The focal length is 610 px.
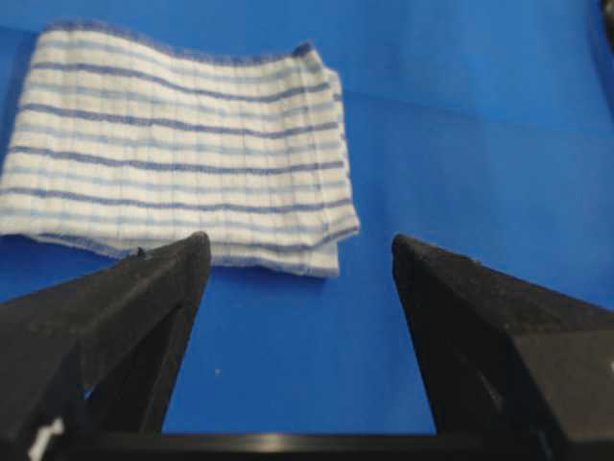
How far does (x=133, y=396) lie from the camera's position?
0.418ft

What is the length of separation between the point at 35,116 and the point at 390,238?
0.205 meters

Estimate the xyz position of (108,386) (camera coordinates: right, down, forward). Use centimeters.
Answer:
(-4.0, 3.4, 12.9)

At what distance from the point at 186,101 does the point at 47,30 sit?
0.288 ft

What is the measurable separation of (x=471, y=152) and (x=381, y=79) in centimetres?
7.8

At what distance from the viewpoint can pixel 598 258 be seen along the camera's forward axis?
382 millimetres

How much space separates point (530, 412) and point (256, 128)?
291 mm

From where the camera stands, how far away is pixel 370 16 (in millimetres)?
441

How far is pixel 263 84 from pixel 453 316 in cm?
28.3

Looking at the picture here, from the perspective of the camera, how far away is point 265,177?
0.345 metres

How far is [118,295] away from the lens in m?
0.111

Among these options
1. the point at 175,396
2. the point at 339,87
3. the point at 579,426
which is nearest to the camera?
the point at 579,426

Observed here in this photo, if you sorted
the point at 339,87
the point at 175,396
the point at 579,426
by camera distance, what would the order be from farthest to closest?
the point at 339,87, the point at 175,396, the point at 579,426

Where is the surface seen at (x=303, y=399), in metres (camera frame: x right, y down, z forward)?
(0.004, 0.084, 0.299)

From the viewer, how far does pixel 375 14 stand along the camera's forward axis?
443mm

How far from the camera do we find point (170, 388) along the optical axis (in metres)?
0.136

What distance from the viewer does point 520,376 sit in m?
0.088

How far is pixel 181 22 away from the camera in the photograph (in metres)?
0.393

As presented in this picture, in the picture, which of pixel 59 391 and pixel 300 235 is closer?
pixel 59 391

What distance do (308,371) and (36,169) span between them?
0.560 feet

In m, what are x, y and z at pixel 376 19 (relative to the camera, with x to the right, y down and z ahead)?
(0.058, -0.150, 0.441)

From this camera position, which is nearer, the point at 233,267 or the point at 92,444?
the point at 92,444
